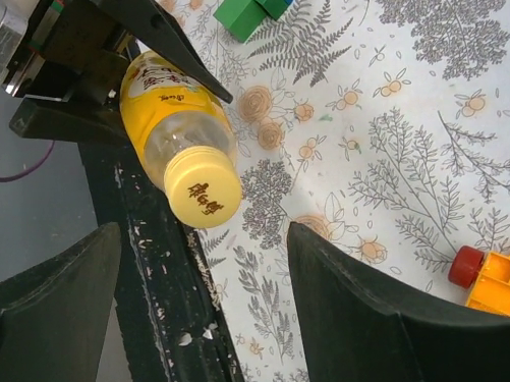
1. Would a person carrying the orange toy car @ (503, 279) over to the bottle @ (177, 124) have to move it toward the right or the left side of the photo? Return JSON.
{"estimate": "left"}
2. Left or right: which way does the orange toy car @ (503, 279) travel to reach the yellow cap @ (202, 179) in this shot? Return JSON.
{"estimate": "left"}
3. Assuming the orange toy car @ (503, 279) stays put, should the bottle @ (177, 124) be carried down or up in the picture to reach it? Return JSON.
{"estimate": "down"}
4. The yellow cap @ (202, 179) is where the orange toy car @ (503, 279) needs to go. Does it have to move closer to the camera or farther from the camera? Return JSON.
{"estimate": "closer"}
